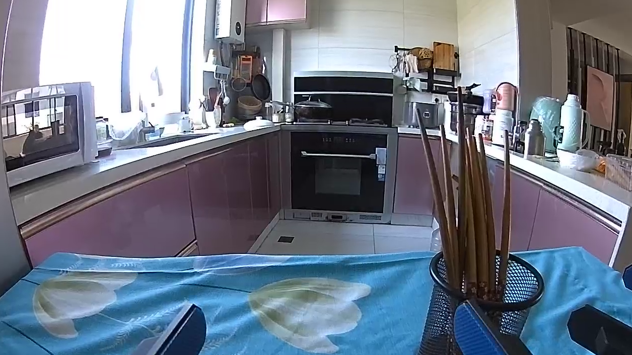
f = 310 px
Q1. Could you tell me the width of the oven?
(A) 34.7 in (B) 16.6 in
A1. A

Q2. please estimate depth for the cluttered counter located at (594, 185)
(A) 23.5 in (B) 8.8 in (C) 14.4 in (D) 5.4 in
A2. A

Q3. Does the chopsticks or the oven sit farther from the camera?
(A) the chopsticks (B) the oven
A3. B

